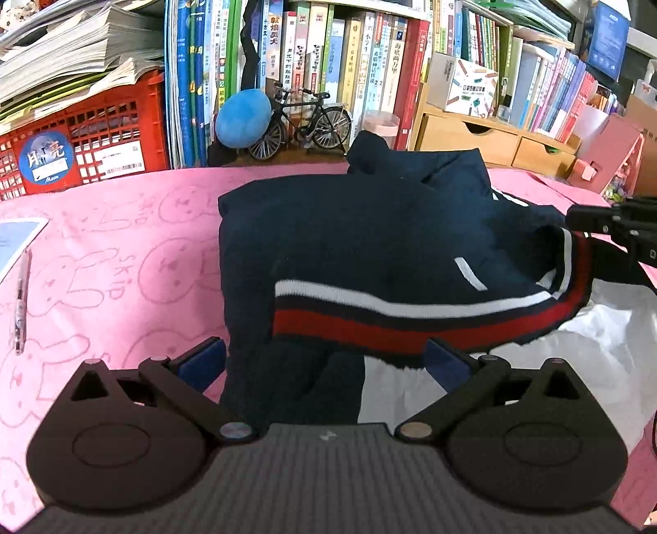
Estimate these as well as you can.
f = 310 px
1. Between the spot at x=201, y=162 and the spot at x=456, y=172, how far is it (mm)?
That's roughly 319 millimeters.
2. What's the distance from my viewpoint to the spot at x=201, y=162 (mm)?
359 millimeters.
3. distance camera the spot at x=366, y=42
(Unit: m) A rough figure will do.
I'd say 0.35 meters.
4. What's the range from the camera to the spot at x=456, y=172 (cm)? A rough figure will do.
It's 33 centimeters away.
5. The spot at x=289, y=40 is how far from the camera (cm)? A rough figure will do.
Close to 31 centimeters.
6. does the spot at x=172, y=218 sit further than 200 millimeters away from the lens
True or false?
True.
